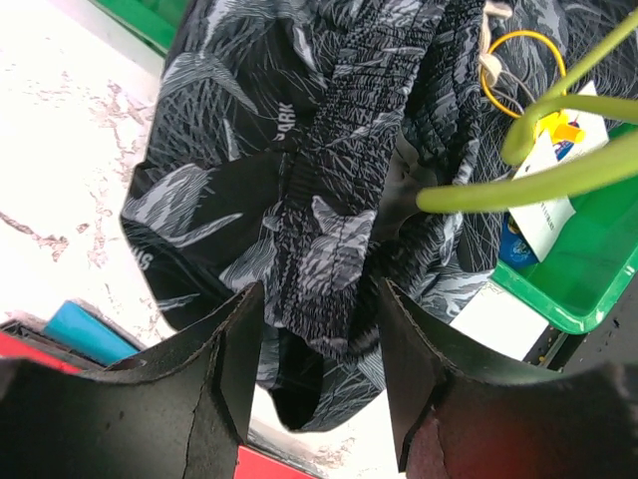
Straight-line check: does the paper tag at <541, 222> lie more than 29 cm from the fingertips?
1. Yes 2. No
2
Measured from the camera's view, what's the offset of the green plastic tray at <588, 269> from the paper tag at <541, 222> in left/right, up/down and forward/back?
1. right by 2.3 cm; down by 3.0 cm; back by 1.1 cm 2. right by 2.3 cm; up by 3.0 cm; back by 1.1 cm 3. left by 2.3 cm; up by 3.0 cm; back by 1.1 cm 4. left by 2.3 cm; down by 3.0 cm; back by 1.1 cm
1
